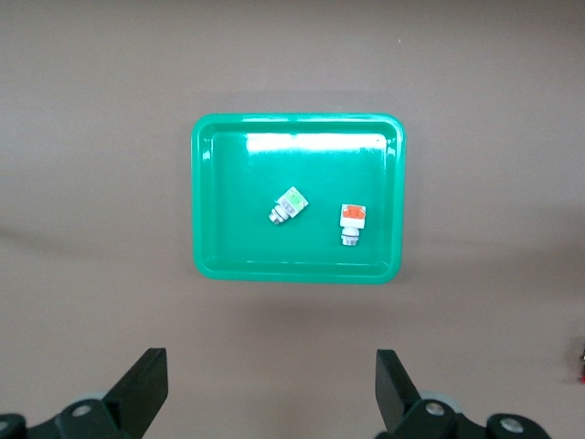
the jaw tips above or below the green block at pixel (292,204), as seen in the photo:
below
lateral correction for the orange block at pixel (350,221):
right
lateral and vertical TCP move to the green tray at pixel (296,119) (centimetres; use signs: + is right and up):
(+1, +19)
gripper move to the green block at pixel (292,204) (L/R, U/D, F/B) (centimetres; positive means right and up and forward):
(+0, +6, +40)
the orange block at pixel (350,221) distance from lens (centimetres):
55
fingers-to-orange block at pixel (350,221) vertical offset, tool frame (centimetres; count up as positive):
+3
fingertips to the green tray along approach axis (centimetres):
40
